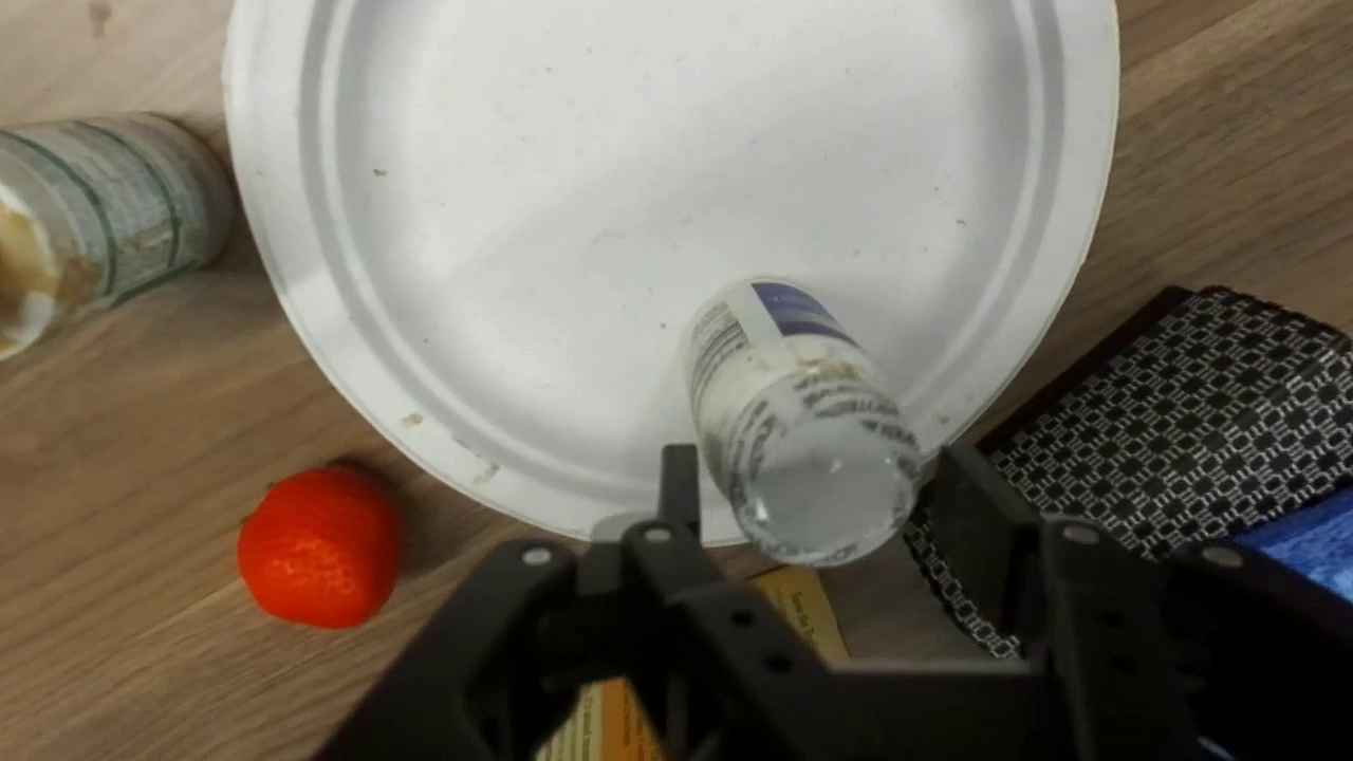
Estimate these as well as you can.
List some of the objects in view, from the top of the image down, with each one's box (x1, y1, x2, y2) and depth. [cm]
- white paper plate: [225, 0, 1117, 537]; 21.4 cm
- black patterned pouch: [904, 287, 1353, 657]; 19.3 cm
- red strawberry: [237, 466, 401, 629]; 20.7 cm

